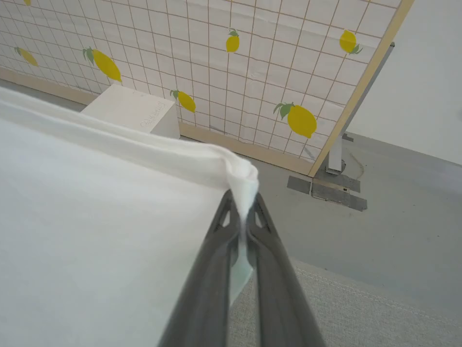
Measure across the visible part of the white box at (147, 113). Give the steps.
Physical size ≈ 25.2 cm
Endpoints: (96, 98), (177, 123)
Size in the image = √((177 − 96)² + (123 − 98)²) = 85 px
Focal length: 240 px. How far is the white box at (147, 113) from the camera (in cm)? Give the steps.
Distance = focal length × physical size / size in the image = 240 × 25.2 / 85 = 71.2 cm
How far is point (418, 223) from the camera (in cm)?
70.3
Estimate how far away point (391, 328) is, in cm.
23.2
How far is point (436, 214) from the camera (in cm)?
72.3
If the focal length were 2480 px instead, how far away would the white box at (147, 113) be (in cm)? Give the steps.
Distance = focal length × physical size / size in the image = 2480 × 25.2 / 85 = 735.2 cm
